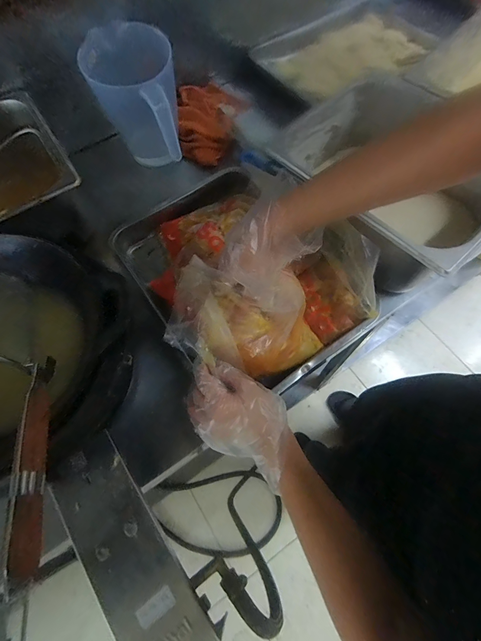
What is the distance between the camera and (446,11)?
78.3 cm

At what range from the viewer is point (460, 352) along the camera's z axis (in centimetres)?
123.7

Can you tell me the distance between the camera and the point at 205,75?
2.260 ft

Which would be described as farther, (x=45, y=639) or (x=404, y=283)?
(x=45, y=639)

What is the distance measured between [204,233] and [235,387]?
0.256 meters

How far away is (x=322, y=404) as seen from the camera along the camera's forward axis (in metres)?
1.213

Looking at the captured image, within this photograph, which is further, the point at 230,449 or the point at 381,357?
the point at 381,357

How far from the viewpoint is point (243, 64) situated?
2.311 feet

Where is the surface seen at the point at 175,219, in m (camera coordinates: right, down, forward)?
(-0.118, -0.184, 0.560)

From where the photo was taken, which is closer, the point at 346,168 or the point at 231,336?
the point at 346,168

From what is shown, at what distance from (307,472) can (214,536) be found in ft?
3.111

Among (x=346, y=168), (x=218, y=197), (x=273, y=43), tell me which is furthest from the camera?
(x=273, y=43)

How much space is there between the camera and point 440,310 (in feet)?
4.328

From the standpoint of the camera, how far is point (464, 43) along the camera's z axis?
0.555 meters

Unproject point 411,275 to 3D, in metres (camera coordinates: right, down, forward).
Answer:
(0.264, -0.070, 0.473)

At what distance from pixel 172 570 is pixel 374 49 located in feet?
3.209

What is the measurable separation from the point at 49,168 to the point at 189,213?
0.289m

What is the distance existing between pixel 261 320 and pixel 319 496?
216mm

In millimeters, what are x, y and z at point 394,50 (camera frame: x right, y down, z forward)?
(331, -582, 659)

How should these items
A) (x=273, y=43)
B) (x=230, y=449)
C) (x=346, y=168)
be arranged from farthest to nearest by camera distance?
1. (x=273, y=43)
2. (x=230, y=449)
3. (x=346, y=168)

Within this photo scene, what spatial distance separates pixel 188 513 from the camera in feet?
3.604

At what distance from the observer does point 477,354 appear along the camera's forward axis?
1225 millimetres

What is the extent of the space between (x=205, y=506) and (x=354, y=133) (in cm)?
120.4
